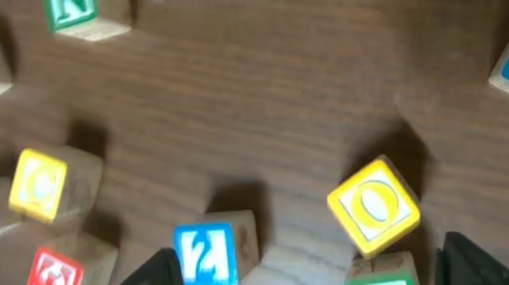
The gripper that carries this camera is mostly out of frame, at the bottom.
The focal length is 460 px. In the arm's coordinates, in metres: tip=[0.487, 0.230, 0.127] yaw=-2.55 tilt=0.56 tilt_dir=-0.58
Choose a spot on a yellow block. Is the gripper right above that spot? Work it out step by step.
Yellow block: at (375, 208)
Where the gripper would land: (355, 217)
Offset right in the image: about 0.009 m
Offset up in the image: about 0.004 m
Image right, in the arm's axes = (cos(yaw), sin(yaw)) = (cos(-2.55), sin(-2.55)) = (-0.830, -0.558)
Image up, in the arm's axes = (-sin(yaw), cos(yaw)) = (0.558, -0.830)
Move = offset right * image right + offset up * image up = 0.009 * (-0.830, -0.558) + 0.004 * (0.558, -0.830) = (-0.005, -0.008) m
New position = tip + move = (0.487, 0.230) + (-0.005, -0.008) = (0.482, 0.222) m
Distance to move = sqrt((-0.005)^2 + (-0.008)^2) = 0.009 m
Lined up (within 0.02 m)? 0.009 < 0.02, so yes
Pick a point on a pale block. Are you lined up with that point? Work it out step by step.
Pale block: at (73, 264)
Where the gripper would land: (355, 217)
Offset right in the image: about -0.142 m
Offset up in the image: about -0.030 m
Image right, in the arm's axes = (cos(yaw), sin(yaw)) = (cos(-2.55), sin(-2.55)) = (-0.830, -0.558)
Image up, in the arm's axes = (-sin(yaw), cos(yaw)) = (0.558, -0.830)
Move = offset right * image right + offset up * image up = -0.142 * (-0.830, -0.558) + (-0.030) * (0.558, -0.830) = (0.101, 0.104) m
New position = tip + move = (0.487, 0.230) + (0.101, 0.104) = (0.588, 0.334) m
Distance to move = sqrt(0.101^2 + 0.104^2) = 0.145 m
Lined up (within 0.02 m)? 0.145 >= 0.02, so no
